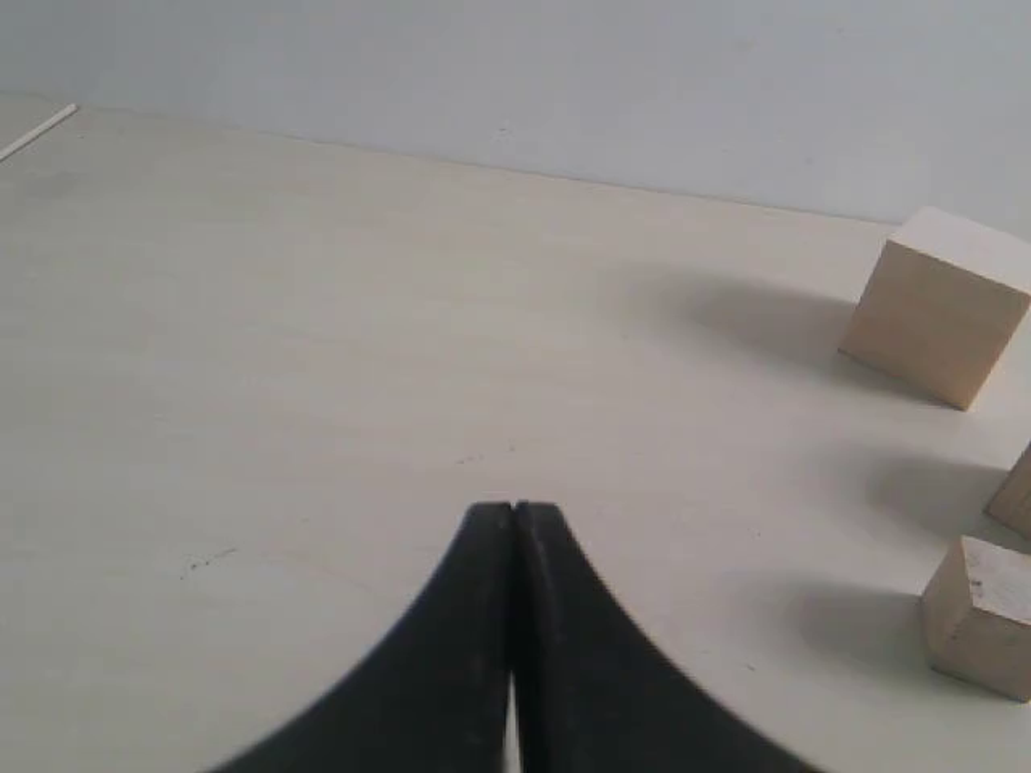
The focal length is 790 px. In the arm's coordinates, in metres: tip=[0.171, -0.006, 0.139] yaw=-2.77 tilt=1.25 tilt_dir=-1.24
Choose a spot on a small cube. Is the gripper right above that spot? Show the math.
Small cube: at (943, 305)
Going straight down, the gripper lands: below the image
Offset right in the image ≈ 0.256 m
Offset up in the image ≈ 0.288 m
Image right, in the arm's axes = (cos(yaw), sin(yaw)) = (cos(-2.77), sin(-2.77)) = (-0.932, -0.363)
Image up, in the arm's axes = (-sin(yaw), cos(yaw)) = (0.363, -0.932)
Move = offset right × image right + offset up × image up = 0.256 × (-0.932, -0.363) + 0.288 × (0.363, -0.932) = (-0.134, -0.361) m
Target = tip + move = (0.171, -0.006) + (-0.134, -0.361) = (0.037, -0.367) m
Distance to move = √((-0.134)² + (-0.361)²) = 0.385 m
Lined up (within 0.02 m)? 0.385 ≥ 0.02, so no
